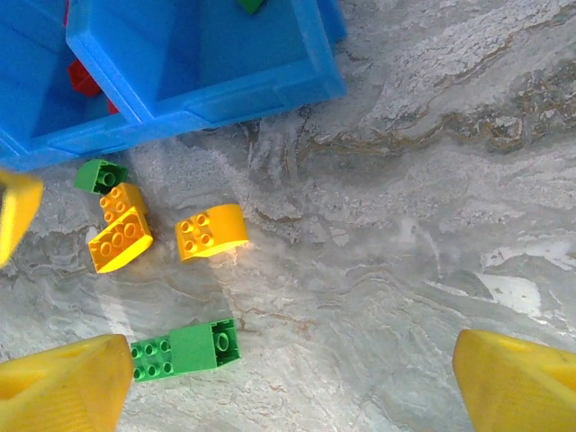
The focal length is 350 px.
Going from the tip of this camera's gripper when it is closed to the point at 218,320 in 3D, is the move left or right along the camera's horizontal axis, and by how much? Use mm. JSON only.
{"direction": "left", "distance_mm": 54}

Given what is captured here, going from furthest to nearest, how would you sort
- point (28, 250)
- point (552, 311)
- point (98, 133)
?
1. point (28, 250)
2. point (98, 133)
3. point (552, 311)

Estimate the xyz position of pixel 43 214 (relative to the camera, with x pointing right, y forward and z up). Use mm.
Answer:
(-275, 389, 2)

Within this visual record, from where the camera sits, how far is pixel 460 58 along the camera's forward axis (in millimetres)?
236

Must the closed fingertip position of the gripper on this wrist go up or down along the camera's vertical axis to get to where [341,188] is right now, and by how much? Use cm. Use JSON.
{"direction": "up", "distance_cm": 5.6}

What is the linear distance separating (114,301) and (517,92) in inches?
14.31

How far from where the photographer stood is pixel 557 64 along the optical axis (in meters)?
0.21

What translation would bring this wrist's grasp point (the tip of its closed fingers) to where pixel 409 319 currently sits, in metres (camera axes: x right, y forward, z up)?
(0.076, 0.132, -0.031)

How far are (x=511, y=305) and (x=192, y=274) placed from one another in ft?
0.76

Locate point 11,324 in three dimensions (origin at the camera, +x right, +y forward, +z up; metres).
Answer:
(-0.308, 0.385, -0.120)

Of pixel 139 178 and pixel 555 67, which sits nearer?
pixel 555 67

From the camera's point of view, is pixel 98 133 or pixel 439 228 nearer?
pixel 439 228

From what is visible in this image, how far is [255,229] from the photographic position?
280mm

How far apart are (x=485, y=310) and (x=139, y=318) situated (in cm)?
27.5

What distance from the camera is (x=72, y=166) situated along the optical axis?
381 mm

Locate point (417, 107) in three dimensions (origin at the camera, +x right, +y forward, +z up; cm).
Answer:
(8.9, 24.3, 7.6)

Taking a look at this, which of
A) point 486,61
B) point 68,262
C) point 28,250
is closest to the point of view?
point 486,61

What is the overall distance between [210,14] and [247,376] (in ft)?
1.05

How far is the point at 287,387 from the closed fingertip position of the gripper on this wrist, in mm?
181

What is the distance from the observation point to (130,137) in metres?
0.29

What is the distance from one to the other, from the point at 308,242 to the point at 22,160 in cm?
29.4

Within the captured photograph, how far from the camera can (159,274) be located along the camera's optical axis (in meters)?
0.31

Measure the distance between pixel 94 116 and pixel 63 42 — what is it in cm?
8.4

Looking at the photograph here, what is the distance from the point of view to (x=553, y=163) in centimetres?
20.6

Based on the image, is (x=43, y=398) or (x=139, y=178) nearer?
(x=43, y=398)

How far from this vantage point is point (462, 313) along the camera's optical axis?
21.4cm

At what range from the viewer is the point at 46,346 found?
1.174ft
